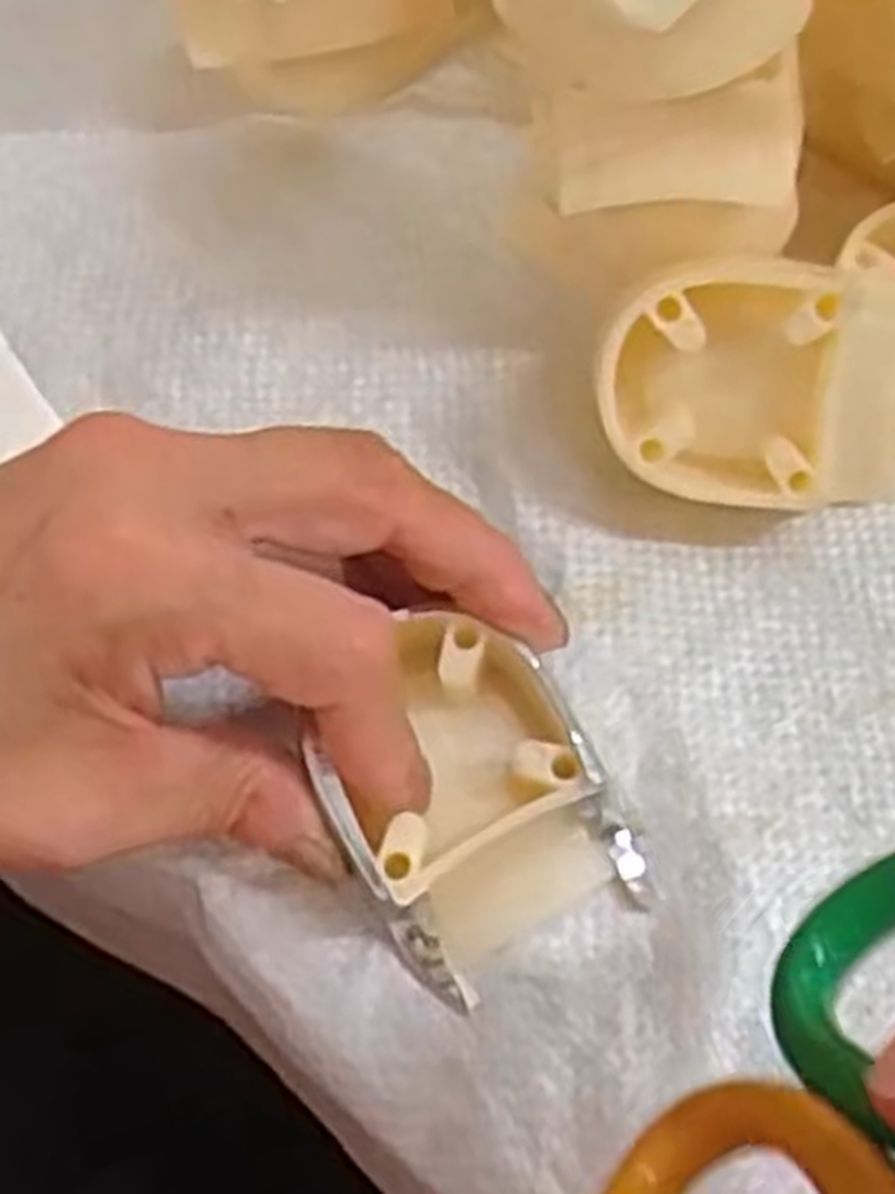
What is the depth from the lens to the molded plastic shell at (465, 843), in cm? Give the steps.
Opposite edges: (395, 613), (560, 913)
True span across the view ≈ 6.2 cm
Span in pixels = √((560 - 395)² + (913 - 613)²) = 342 px
Focal length ≈ 1270 px
Depth = focal length · true span / span in pixels = 1270 · 6.2 / 342 = 23.0 cm
